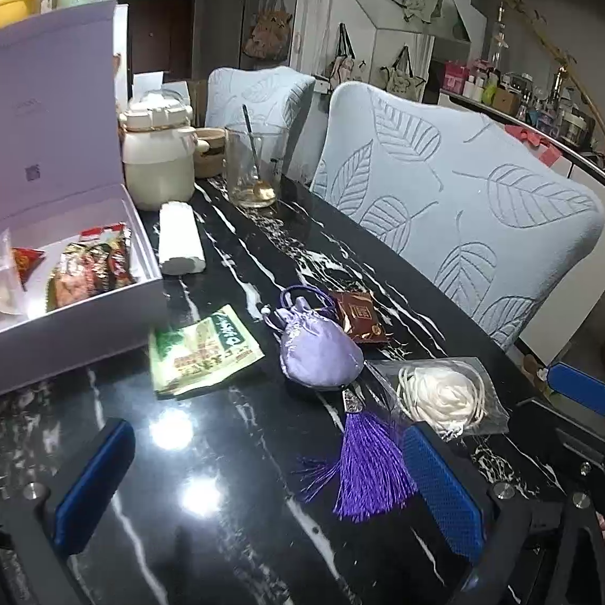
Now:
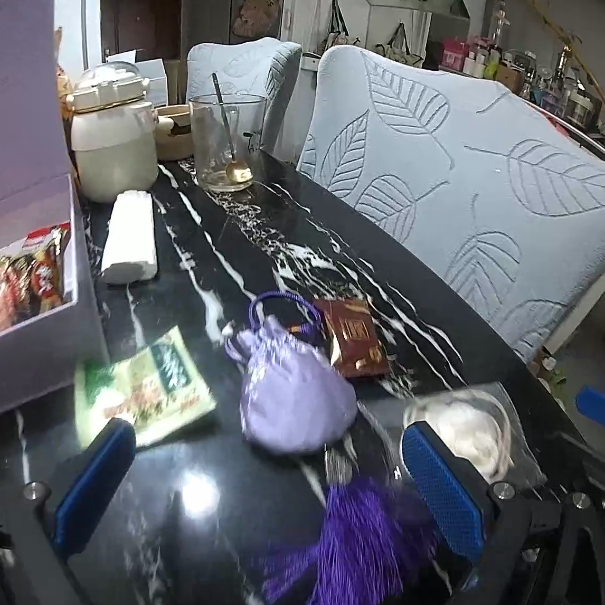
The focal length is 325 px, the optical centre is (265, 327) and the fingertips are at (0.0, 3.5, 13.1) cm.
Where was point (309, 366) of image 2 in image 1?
[330, 330]
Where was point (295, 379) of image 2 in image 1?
[321, 337]
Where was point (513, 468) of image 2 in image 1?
[488, 417]
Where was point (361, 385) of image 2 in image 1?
[367, 350]
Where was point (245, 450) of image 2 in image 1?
[283, 390]
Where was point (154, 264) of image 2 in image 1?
[203, 260]
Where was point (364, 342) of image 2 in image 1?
[368, 321]
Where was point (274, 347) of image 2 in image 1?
[304, 317]
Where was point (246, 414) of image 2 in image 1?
[285, 361]
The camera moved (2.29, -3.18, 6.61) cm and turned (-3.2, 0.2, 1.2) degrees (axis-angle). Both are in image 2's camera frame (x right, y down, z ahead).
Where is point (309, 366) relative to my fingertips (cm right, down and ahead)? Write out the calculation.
Same point in image 1: (330, 330)
Lens distortion: small
With the camera's turn undone = (330, 330) rotated by (3.2, -0.2, -1.2) degrees = (329, 310)
Shift in y = 310 − 366 = -56 px
Pixels from centre = 310 − 327 = -17 px
Depth = (focal length × move down − pixels from centre × move ahead) ÷ shift = (325 × (-3.18) − (-17) × 6.61) ÷ (-56) = (-1033.5 − (-112.37)) ÷ (-56) = -921.13 ÷ (-56) = 16.4 cm
Right of the camera = (x − centre x) × depth ÷ focal length = (309 − 265) × 16.4 ÷ 325 = 2.2 cm
Down from the camera = (y − centre y) × depth ÷ focal length = (366 − 327) × 16.4 ÷ 325 = 2.0 cm
Offset = (right, down, depth) − fingertips = (2.2, 2.0, 16.4) − (0.0, 3.5, 13.1) = (2.2, -1.5, 3.3) cm
Between the fingers? no
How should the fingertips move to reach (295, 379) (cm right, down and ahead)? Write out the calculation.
Same point in image 1: (321, 337)
Lens distortion: small
With the camera's turn undone = (321, 337) rotated by (3.2, -0.2, -1.2) degrees = (320, 318)
Shift in y = 318 − 379 = -61 px
Pixels from centre = 318 − 327 = -9 px
Depth = (focal length × move down − pixels from centre × move ahead) ÷ shift = (325 × (-3.18) − (-9) × 6.61) ÷ (-61) = (-1033.5 − (-59.49)) ÷ (-61) = -974.01 ÷ (-61) = 16.0 cm
Right of the camera = (x − centre x) × depth ÷ focal length = (295 − 265) × 16.0 ÷ 325 = 1.5 cm
Down from the camera = (y − centre y) × depth ÷ focal length = (379 − 327) × 16.0 ÷ 325 = 2.6 cm
Offset = (right, down, depth) − fingertips = (1.5, 2.6, 16.0) − (0.0, 3.5, 13.1) = (1.5, -0.9, 2.9) cm
Between the fingers? no
